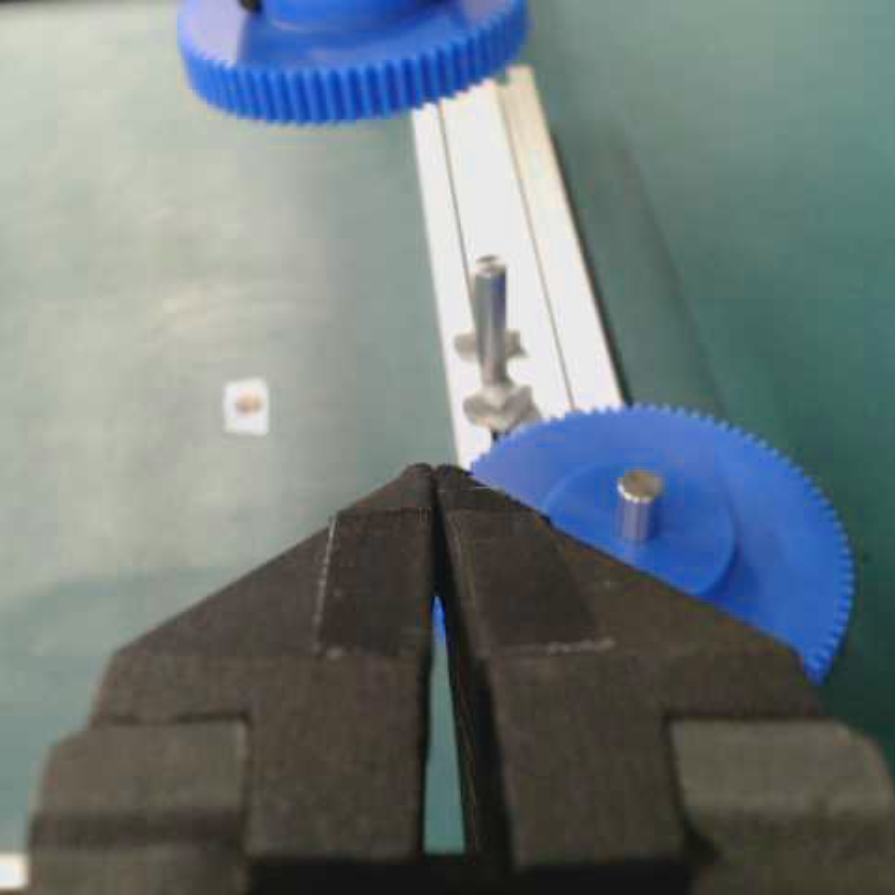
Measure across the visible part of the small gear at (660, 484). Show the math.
Physical size: about 10.5 cm
Opposite edges: (554, 421), (851, 597)
Size in pixels = sqrt((851 - 554)^2 + (597 - 421)^2) = 345 px
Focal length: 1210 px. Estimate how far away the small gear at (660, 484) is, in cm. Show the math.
Distance = focal length * physical size / size in pixels = 1210 * 10.5 / 345 = 36.8 cm
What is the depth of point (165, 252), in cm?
55.6
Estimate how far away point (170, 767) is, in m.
0.079
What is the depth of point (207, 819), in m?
0.078
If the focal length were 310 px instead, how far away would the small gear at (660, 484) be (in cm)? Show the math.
Distance = focal length * physical size / size in pixels = 310 * 10.5 / 345 = 9.4 cm
